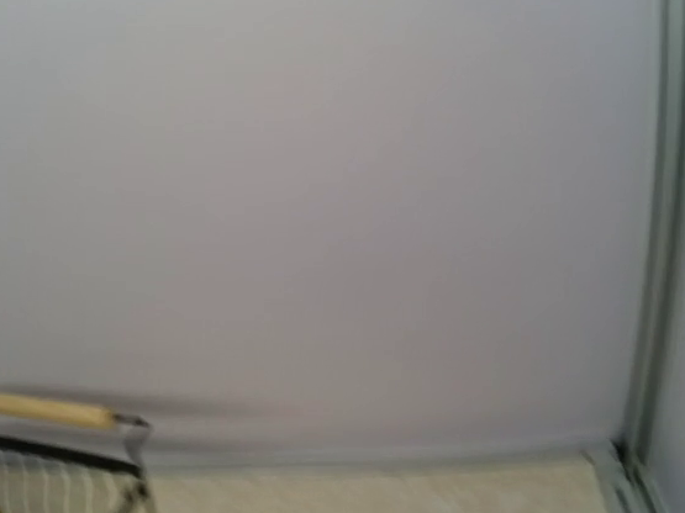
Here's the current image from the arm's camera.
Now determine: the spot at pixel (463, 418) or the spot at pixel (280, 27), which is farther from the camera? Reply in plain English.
Of the spot at pixel (463, 418) and the spot at pixel (280, 27), the camera is farther from the spot at pixel (463, 418).
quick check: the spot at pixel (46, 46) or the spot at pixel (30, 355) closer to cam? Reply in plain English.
In this photo, of the spot at pixel (46, 46) and the spot at pixel (30, 355), the one closer to the camera is the spot at pixel (46, 46).
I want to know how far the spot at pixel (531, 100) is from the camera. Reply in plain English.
The camera is separated from the spot at pixel (531, 100) by 53.5 cm.
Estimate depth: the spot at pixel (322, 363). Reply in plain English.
Looking through the camera, the spot at pixel (322, 363) is about 65.7 cm away.
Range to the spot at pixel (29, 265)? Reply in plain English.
By my estimate, the spot at pixel (29, 265) is 62.2 cm from the camera.
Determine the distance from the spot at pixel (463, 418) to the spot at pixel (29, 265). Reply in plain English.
A string stretched from the spot at pixel (463, 418) to the spot at pixel (29, 265) would measure 50.1 cm.
